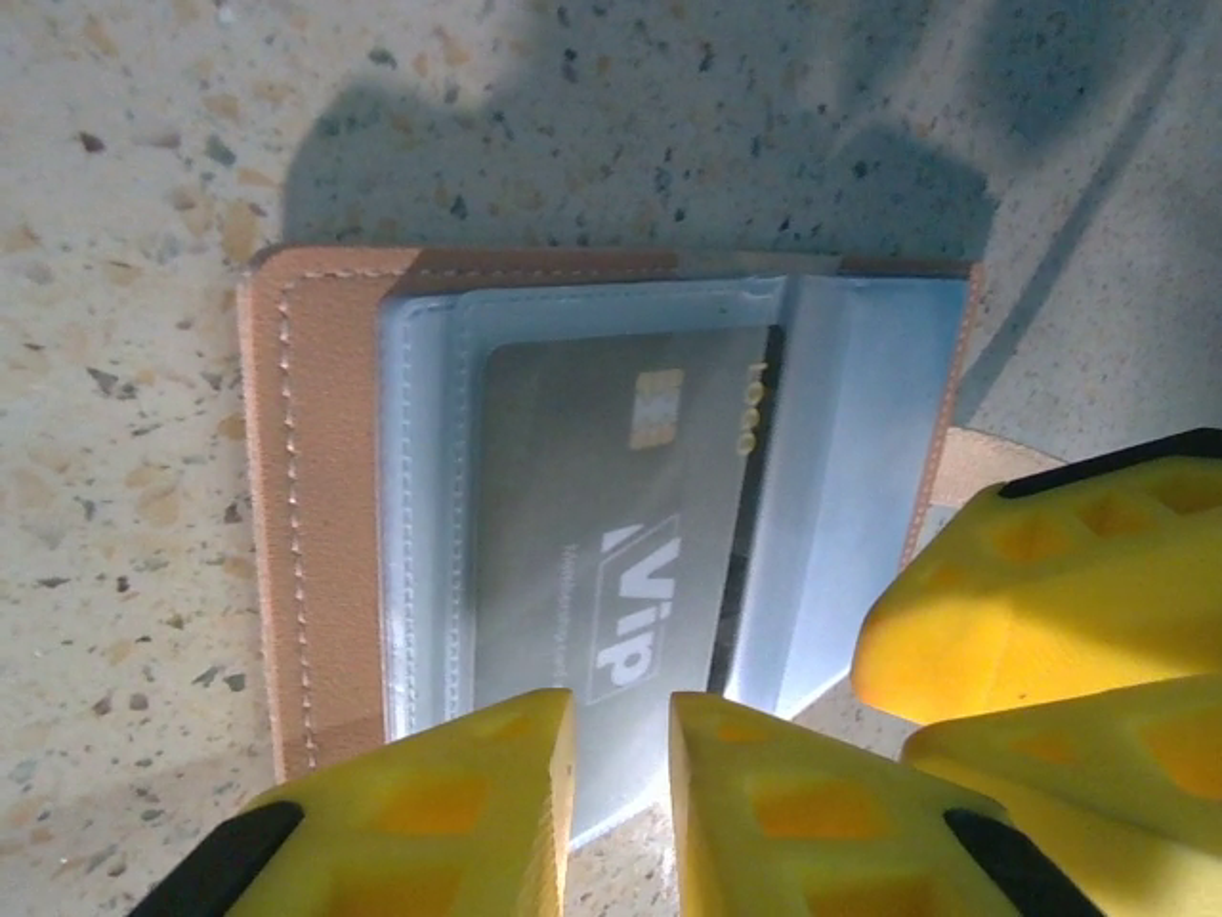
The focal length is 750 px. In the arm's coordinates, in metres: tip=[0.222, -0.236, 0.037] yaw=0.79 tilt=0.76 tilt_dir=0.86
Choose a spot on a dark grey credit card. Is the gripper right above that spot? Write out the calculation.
Dark grey credit card: pixel (592, 516)
Spot straight below the gripper: (537, 663)
Offset right in the image: about 0.010 m
Offset up in the image: about 0.020 m
Image right, in the arm's axes = (cos(yaw), sin(yaw)) = (cos(0.79), sin(0.79)) = (0.704, 0.710)
Image up, in the arm's axes = (-sin(yaw), cos(yaw)) = (-0.710, 0.704)
Move = offset right * image right + offset up * image up = 0.010 * (0.704, 0.710) + 0.020 * (-0.710, 0.704) = (-0.007, 0.021) m
Target = tip + move = (0.222, -0.236) + (-0.007, 0.021) = (0.215, -0.215) m
Length of the move = sqrt((-0.007)^2 + 0.021^2) = 0.022 m
Lined up (within 0.02 m)? 0.022 >= 0.02, so no
